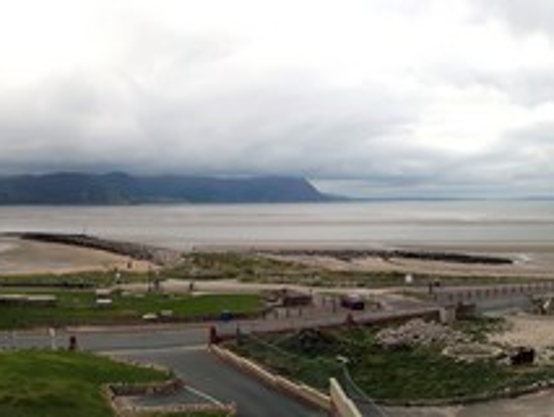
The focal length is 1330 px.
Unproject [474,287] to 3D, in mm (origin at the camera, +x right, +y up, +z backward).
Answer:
(9506, -4010, -71697)

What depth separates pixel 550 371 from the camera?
118 feet

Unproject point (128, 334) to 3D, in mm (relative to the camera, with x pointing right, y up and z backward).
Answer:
(-5064, -4299, -45477)

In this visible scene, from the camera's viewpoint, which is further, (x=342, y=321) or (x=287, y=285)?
(x=287, y=285)

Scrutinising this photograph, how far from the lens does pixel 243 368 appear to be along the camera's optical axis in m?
35.8

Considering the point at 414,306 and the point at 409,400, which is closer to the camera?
the point at 409,400

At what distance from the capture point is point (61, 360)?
3444cm

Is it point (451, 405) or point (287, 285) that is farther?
point (287, 285)

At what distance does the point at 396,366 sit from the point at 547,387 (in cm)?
735

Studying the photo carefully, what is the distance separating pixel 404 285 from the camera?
2880 inches

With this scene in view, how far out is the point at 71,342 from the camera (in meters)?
39.9

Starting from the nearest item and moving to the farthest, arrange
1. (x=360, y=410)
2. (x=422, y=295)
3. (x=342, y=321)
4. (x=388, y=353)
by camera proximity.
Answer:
(x=360, y=410) < (x=388, y=353) < (x=342, y=321) < (x=422, y=295)

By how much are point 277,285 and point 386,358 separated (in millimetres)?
30626

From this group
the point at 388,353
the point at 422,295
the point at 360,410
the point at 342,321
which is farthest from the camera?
the point at 422,295

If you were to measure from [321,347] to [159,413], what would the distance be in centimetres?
1493

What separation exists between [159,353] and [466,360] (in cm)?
850

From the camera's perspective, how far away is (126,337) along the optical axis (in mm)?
44485

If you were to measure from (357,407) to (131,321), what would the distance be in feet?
73.8

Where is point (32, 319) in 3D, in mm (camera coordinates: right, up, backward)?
(-9158, -4179, -49590)

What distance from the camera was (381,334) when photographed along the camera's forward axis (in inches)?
1825

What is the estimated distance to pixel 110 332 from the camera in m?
46.3

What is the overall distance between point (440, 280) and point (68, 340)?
37.9m

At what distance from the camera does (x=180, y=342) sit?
42.6 metres
